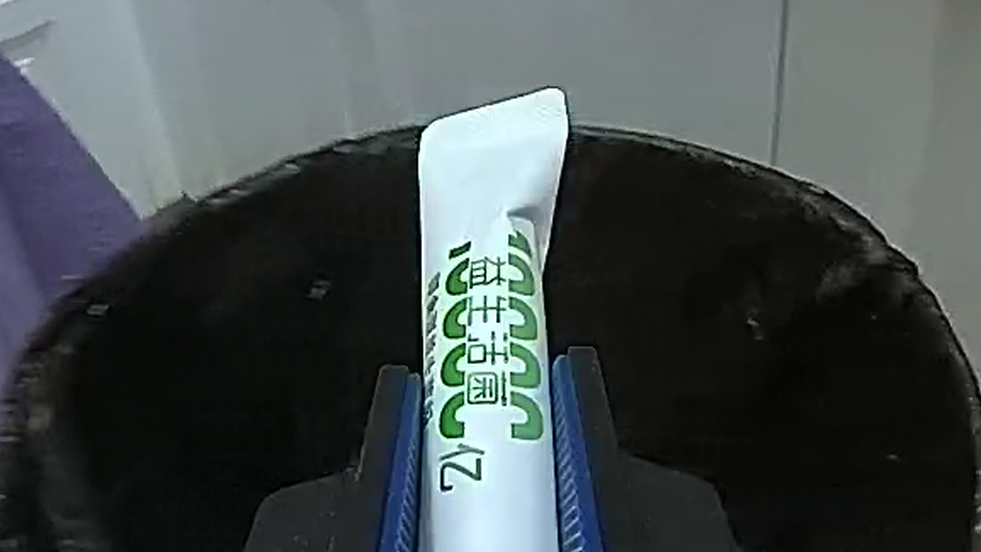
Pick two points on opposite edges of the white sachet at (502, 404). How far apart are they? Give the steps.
Real span ~ 1.4 cm
Edge pixels: (423, 404), (550, 405)
Span in pixels = sqrt((550 - 423)**2 + (405 - 404)**2) = 127 px
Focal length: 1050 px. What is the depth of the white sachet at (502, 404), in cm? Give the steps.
Depth = focal length * real span / span in pixels = 1050 * 1.4 / 127 = 11.6 cm
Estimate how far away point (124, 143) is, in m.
1.071
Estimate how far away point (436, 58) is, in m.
0.612
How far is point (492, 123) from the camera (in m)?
0.158
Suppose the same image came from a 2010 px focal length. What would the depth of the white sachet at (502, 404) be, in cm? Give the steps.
Depth = focal length * real span / span in pixels = 2010 * 1.4 / 127 = 22.2 cm
